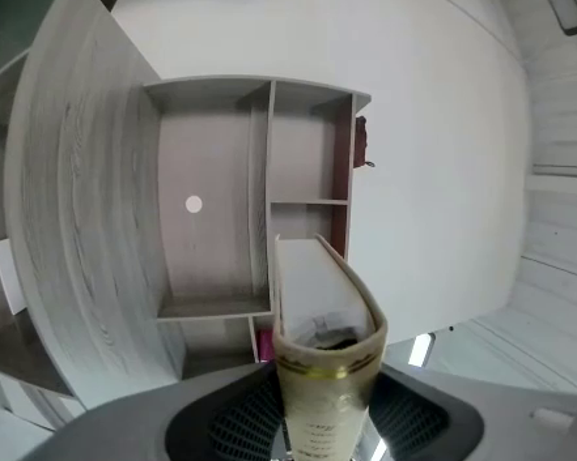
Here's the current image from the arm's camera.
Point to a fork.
No fork in view, so I can't say.

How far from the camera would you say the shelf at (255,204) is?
I'd estimate 61.1cm.

